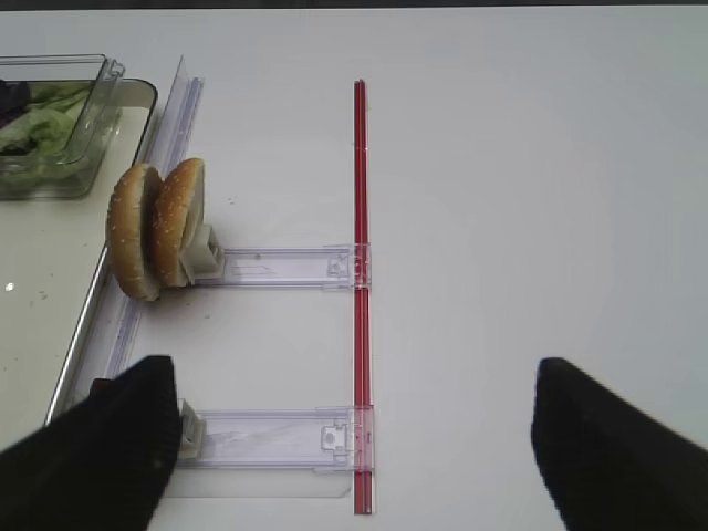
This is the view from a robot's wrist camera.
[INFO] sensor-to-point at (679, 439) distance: 8.5 centimetres.
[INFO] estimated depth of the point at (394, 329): 37.8 centimetres.
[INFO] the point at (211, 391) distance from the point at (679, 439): 31.0 centimetres.
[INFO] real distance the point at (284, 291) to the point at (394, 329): 8.5 centimetres.
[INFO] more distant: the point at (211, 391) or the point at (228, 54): The point at (228, 54).
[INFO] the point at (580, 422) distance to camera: 9.7 centimetres.
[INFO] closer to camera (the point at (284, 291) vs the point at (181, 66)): The point at (284, 291).
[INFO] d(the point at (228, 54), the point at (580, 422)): 55.8 centimetres.
